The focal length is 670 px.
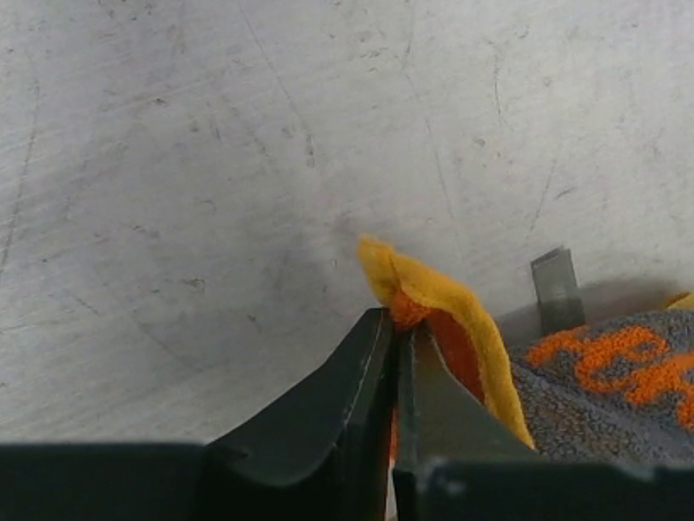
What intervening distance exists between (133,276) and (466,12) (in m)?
0.094

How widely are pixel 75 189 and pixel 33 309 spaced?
0.026 metres

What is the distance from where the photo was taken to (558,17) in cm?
15.9

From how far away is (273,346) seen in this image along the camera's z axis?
164 millimetres

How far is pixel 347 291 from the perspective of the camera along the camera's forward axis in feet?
0.546

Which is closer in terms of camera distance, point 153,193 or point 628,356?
point 153,193

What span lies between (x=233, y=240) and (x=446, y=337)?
0.168 feet

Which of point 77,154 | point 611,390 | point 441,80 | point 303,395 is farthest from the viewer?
point 611,390

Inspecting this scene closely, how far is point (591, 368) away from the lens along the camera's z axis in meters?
0.185

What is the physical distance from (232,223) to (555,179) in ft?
0.286

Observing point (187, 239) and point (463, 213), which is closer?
point (187, 239)

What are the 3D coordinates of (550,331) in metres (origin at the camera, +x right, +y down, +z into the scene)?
(0.061, 0.021, 0.197)

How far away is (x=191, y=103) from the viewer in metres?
0.137

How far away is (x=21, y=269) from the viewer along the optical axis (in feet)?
0.452

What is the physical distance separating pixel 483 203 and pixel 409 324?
0.168 ft

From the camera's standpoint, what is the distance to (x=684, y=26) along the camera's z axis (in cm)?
17.4

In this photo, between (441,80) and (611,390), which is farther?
(611,390)

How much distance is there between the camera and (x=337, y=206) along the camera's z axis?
0.157 metres

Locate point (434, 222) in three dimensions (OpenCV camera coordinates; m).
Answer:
(0.022, -0.010, 0.168)

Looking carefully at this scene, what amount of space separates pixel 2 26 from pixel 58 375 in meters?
0.070

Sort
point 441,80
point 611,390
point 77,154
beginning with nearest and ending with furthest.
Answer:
point 77,154
point 441,80
point 611,390

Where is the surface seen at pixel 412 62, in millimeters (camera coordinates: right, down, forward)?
(15, -45, 151)

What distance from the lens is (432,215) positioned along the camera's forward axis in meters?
0.167
